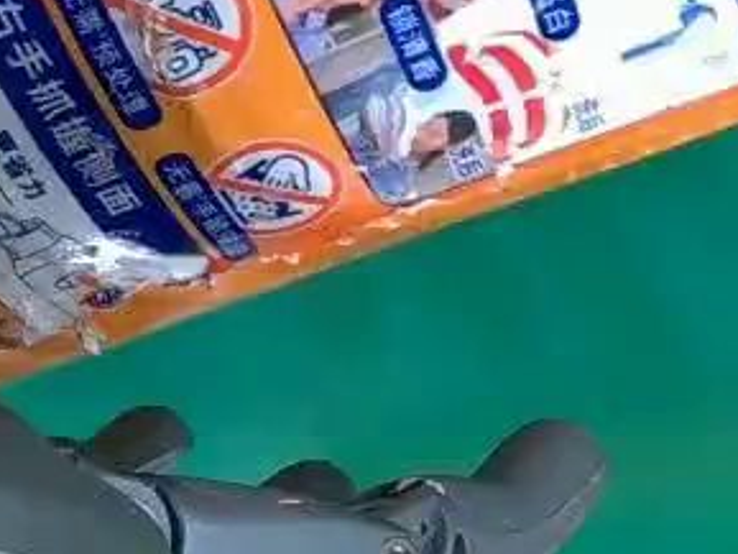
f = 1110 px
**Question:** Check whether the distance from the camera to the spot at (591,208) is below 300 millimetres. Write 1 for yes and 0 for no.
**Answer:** 1

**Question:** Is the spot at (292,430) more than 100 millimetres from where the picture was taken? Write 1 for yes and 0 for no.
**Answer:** 1

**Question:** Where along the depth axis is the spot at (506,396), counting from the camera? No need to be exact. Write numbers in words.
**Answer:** two hundred twenty-nine millimetres

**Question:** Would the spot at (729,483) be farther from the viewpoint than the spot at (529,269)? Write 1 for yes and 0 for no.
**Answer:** 1

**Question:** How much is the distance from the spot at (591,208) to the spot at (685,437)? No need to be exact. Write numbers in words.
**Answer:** sixty-seven millimetres

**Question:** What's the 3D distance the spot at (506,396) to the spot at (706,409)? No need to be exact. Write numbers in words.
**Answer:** forty-one millimetres

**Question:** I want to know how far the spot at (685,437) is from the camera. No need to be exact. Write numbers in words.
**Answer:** two hundred thirty-six millimetres

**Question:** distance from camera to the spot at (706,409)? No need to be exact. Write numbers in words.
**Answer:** two hundred thirty-one millimetres

